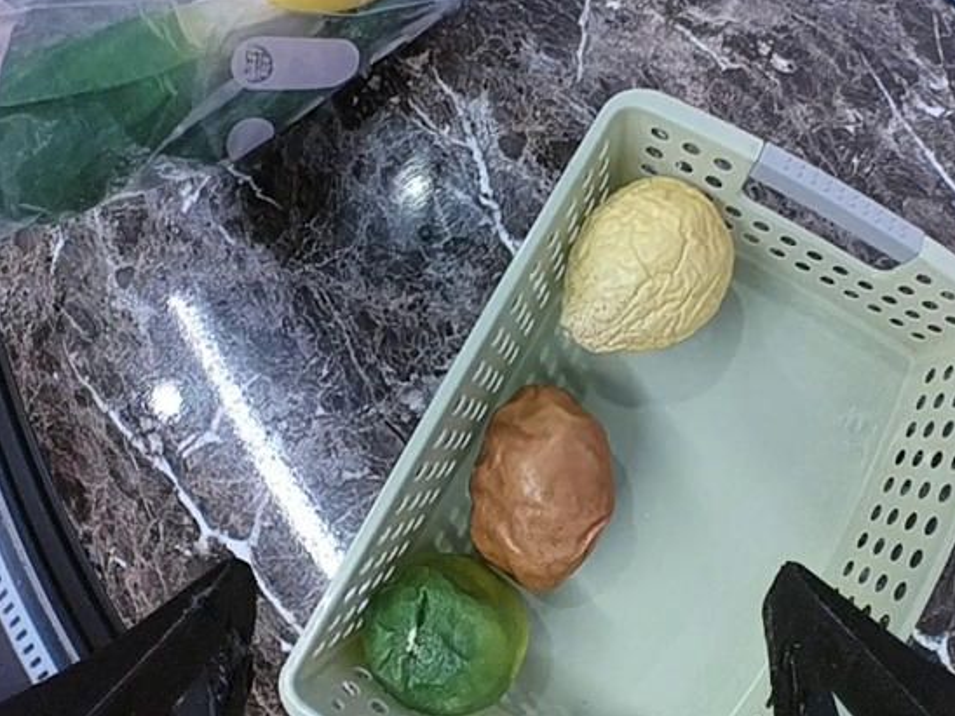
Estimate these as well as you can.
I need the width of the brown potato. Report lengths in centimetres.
5.8 centimetres
